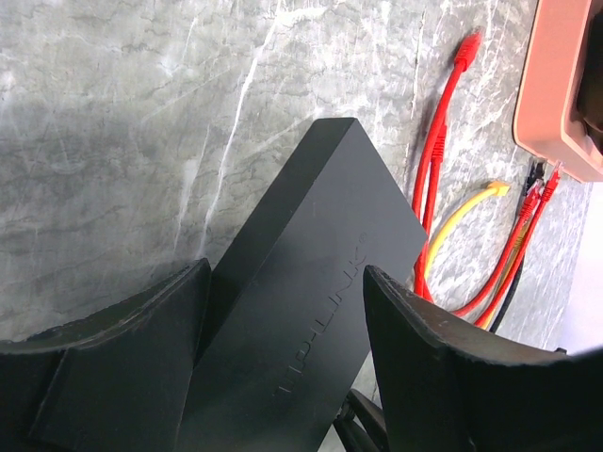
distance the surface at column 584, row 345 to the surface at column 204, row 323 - 0.83 m.
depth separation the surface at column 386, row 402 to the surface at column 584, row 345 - 0.59 m.
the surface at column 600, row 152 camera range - 0.46 m.
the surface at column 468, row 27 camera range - 0.26 m.
